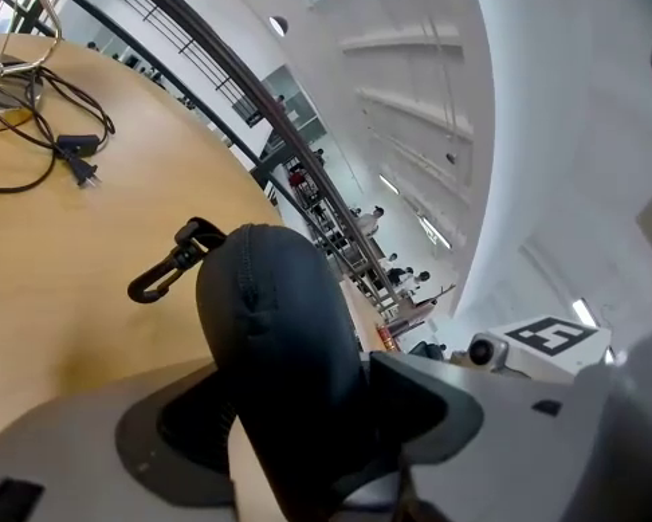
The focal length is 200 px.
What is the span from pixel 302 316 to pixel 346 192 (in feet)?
20.699

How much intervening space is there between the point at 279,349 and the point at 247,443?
21.9 centimetres

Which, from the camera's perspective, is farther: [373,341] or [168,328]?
[373,341]

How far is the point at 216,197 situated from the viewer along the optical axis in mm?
399

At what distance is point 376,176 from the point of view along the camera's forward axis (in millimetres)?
5917

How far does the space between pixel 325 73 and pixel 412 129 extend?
2814mm

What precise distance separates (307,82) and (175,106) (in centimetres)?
590.1

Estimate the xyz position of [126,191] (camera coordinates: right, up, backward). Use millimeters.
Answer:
(-261, 95, -185)

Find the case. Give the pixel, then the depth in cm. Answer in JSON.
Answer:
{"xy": [275, 345], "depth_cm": 7.3}

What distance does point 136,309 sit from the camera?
0.148 metres

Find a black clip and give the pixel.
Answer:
(164, 269)

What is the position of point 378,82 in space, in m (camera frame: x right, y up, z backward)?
(1.360, 4.127, -3.812)

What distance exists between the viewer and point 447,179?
3932mm

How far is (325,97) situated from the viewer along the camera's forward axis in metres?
4.791

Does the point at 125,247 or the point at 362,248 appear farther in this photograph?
the point at 362,248

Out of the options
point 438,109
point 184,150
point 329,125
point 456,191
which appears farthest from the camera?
point 329,125

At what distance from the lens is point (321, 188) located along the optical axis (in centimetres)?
110.4

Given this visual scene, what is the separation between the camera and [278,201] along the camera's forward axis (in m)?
4.900

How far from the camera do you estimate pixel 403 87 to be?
3.338 m
